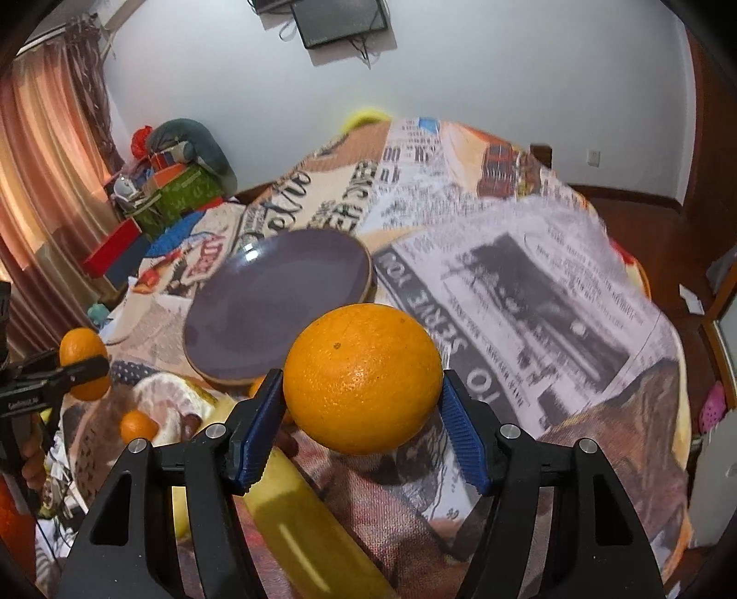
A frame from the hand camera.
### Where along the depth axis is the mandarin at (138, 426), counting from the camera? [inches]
The depth is 6.1 inches.

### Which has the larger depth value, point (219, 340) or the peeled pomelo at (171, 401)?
Point (219, 340) is further.

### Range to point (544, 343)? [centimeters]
Roughly 17.8 centimeters.

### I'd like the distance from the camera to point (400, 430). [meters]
It's about 0.091 meters away.

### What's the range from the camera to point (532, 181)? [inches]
It's roughly 14.5 inches from the lens.

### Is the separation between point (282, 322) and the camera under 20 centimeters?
no

